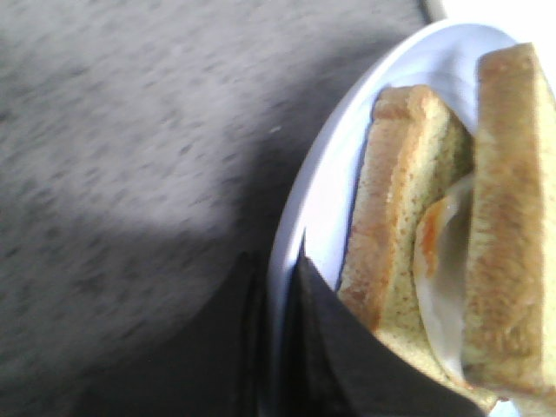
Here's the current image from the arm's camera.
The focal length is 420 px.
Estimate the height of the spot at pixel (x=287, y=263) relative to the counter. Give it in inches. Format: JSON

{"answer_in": 1.7}

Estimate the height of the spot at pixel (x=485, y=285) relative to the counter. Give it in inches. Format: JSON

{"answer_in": 2.5}

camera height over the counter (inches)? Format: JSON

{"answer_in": 4.9}

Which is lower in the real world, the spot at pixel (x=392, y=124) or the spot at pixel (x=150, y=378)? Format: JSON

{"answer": "spot at pixel (x=392, y=124)"}

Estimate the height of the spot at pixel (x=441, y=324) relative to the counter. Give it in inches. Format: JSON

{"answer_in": 1.8}

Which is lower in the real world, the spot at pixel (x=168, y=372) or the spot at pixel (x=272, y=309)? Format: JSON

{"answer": "spot at pixel (x=272, y=309)"}

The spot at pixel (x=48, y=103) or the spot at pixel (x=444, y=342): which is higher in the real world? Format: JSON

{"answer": "spot at pixel (x=444, y=342)"}

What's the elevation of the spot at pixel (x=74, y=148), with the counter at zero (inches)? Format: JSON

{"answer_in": 0.0}

